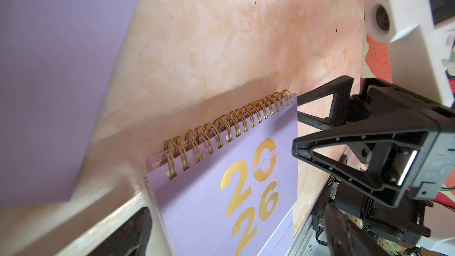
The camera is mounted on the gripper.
Looking down the gripper's axis, the fingertips are behind the lilac cover at (193, 202) by 9 mm.
The lateral offset of the lilac cover at (193, 202) from the gripper fingertips is 26 mm left.
Measured sideways from the fingers, the position of the lilac calendar is 9 mm left.
